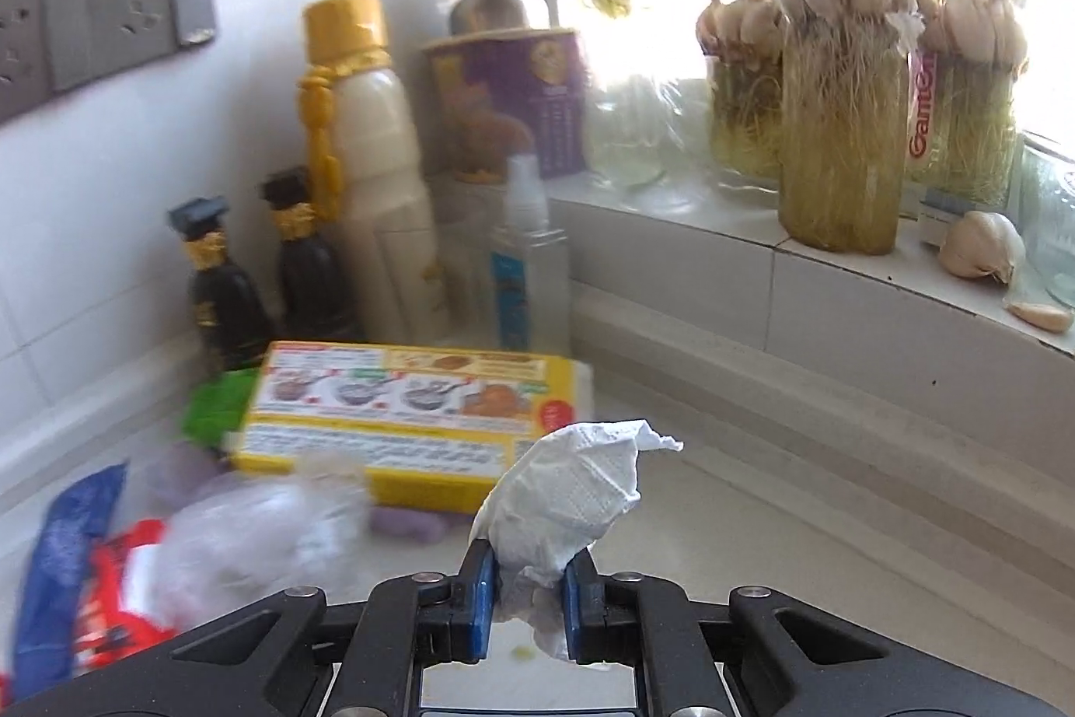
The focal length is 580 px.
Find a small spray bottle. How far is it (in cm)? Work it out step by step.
Position in the image: (527, 252)
Edges: (491, 258), (568, 253)
Size in the image = sqrt((568 - 491)**2 + (258 - 253)**2) = 77 px
True size ~ 4.3 cm
Distance = focal length * true size / size in the image = 580 * 4.3 / 77 = 32.4 cm
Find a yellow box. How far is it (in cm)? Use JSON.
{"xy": [436, 424], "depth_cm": 25.6}
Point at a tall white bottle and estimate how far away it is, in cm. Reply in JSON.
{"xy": [354, 104], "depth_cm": 29.0}
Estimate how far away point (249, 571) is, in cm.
19.4
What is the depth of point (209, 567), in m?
0.190
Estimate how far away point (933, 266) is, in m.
0.213
